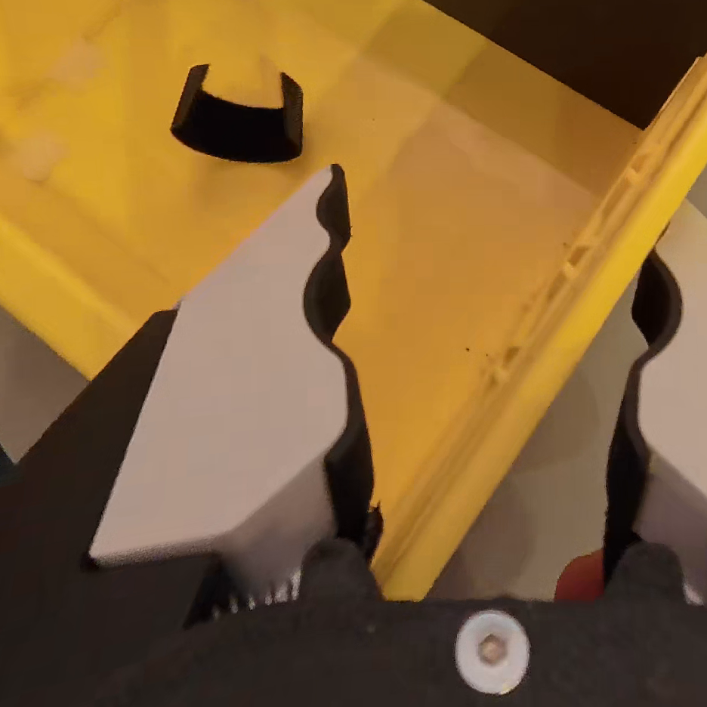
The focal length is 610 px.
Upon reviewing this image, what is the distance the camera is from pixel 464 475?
0.102 m

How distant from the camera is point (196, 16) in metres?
0.209

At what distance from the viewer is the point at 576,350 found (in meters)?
0.095

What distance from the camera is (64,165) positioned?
0.707ft

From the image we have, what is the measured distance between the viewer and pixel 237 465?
3.03 inches

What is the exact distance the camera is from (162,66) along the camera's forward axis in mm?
210

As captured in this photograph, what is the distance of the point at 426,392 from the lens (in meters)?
0.185

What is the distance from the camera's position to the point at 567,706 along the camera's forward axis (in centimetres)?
5.0
